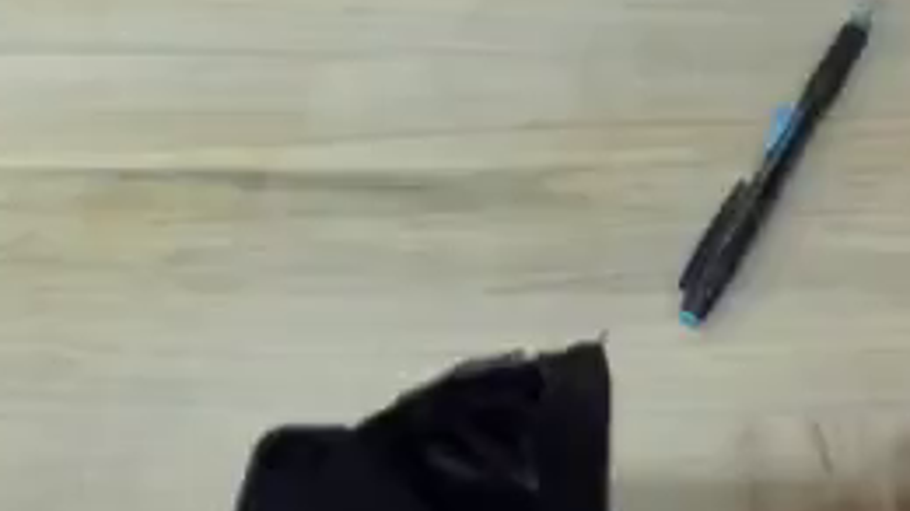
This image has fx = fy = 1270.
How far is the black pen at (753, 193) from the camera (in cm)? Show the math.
Actual span ≈ 13.5 cm
Edge pixels: (681, 318), (859, 12)
Apparent span = √((859 - 681)² + (318 - 12)²) = 354 px
Distance = focal length × actual span / apparent span = 1270 × 13.5 / 354 = 48.4 cm
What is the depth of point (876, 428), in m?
0.449
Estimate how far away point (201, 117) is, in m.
0.474
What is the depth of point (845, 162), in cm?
47.3
